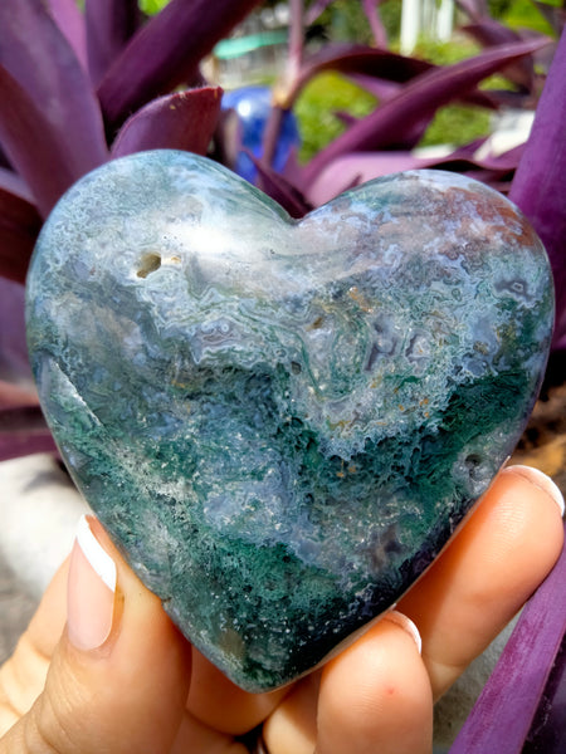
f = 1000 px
Query: Depth reading at the polished stone heart @ (284,388)?
Result: 142 mm
Query: From this photo, how wide is the polished stone heart @ (284,388)?
Result: 72 mm
Query: How far apart, point to point, are the polished stone heart @ (284,388) and the purple plant leaf @ (416,104)?
Result: 113 mm
Query: Tell me how far into the scene the purple plant leaf @ (416,104) sits, measured from the camera.
Result: 230 mm
